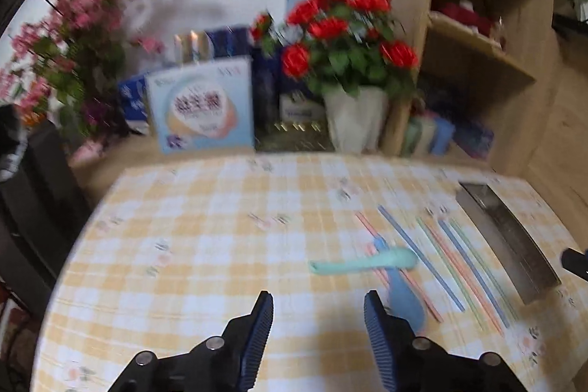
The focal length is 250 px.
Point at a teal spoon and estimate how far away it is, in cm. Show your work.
Position in the image: (398, 256)
Opposite edges: (308, 264), (417, 256)
Size in pixels = sqrt((417 - 308)^2 + (264 - 256)^2) = 109 px
Physical size: about 15.0 cm
Depth = focal length * physical size / size in pixels = 250 * 15.0 / 109 = 34.4 cm
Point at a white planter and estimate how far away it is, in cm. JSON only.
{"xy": [356, 121], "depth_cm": 52.7}
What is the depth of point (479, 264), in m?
0.35
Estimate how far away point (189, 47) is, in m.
0.47
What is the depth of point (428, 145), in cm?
63.1
